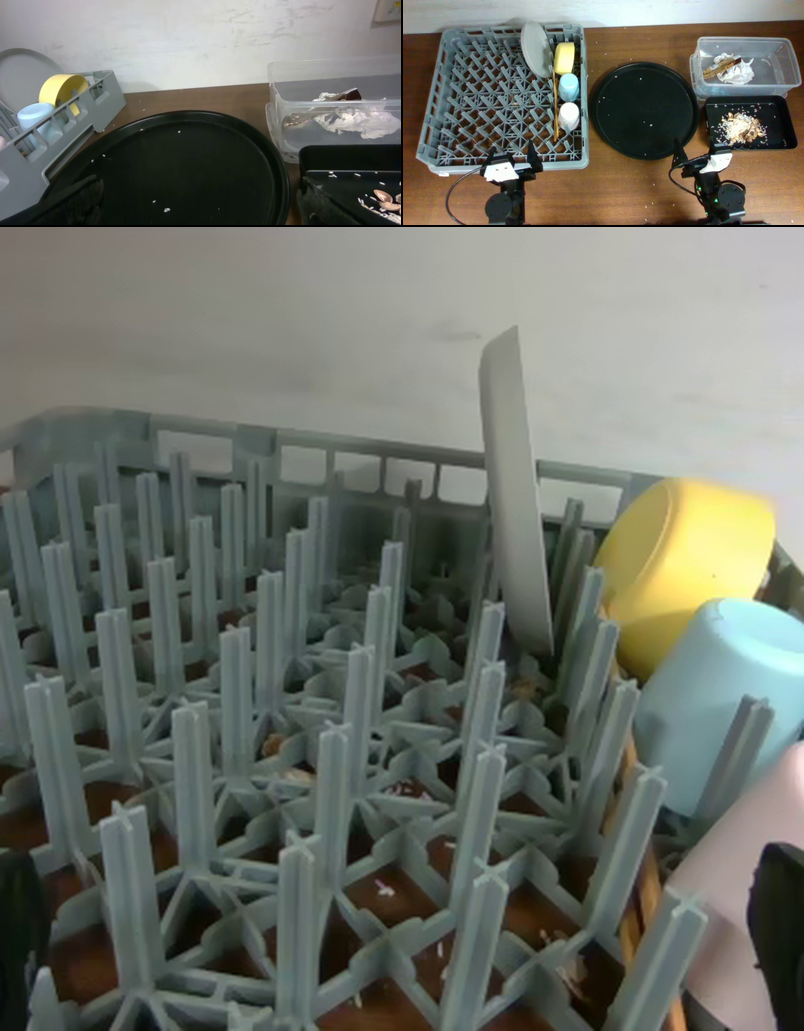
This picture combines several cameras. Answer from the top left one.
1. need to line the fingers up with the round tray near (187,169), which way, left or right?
Going by the photo, left.
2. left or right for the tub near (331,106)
right
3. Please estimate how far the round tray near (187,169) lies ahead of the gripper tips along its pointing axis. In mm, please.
Looks like 191 millimeters.
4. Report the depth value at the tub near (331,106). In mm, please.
Roughly 262 millimeters.
